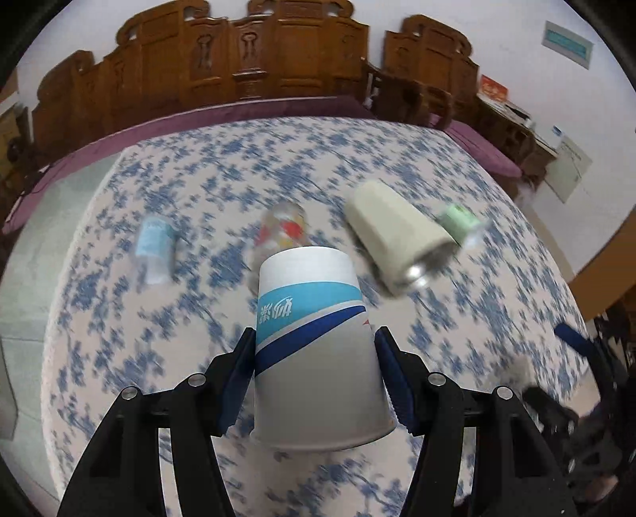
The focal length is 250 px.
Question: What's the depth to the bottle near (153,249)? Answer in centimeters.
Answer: About 22.6 cm

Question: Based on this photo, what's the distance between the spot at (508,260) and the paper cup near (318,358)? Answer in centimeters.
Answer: About 43.0 cm

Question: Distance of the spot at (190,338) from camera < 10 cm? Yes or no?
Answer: No

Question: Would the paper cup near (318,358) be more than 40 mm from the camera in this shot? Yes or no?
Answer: Yes

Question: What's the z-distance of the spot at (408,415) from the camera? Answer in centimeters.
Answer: About 6.7 cm

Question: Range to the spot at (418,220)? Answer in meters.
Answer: About 0.236 m

